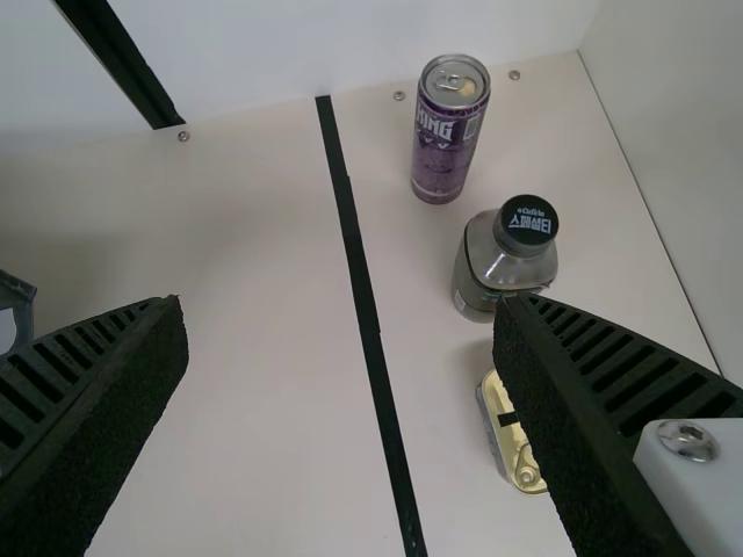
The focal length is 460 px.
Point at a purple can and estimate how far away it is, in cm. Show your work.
Position in the image: (455, 81)
Opposite edges: (415, 126), (479, 132)
Size in the image = √((479 − 415)² + (132 − 126)²) = 64 px
Actual size ≈ 5.3 cm
Distance from the camera = focal length × actual size / size in the image = 460 × 5.3 / 64 = 38.1 cm
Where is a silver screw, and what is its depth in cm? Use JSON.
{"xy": [685, 438], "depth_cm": 6.1}
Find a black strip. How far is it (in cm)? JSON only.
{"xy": [94, 20], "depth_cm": 39.8}
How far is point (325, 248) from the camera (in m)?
0.476
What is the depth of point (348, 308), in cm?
45.4
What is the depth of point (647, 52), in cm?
43.7
